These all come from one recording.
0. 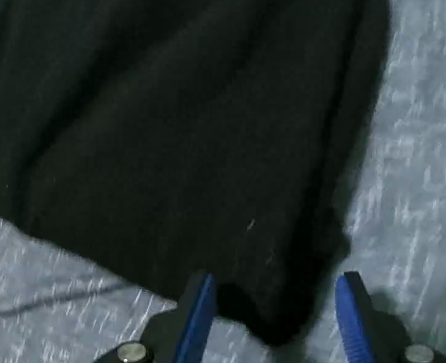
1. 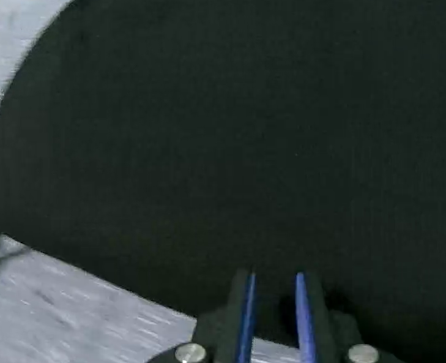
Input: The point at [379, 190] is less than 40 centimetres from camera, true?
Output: Yep.
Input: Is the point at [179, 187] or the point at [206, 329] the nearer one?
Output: The point at [206, 329].
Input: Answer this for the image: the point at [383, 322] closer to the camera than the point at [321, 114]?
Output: Yep.
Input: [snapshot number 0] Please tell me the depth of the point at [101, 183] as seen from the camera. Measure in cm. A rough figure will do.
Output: 20 centimetres.
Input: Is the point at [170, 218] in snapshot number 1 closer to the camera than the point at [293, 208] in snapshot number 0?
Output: Nope.
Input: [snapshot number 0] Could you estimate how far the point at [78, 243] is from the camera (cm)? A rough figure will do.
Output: 20 centimetres.
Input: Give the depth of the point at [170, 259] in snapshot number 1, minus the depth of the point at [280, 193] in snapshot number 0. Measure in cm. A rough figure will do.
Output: 4 centimetres.
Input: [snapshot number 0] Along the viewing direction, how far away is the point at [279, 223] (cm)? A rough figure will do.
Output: 15 centimetres.
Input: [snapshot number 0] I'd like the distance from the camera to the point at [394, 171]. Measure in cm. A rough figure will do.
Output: 16 centimetres.
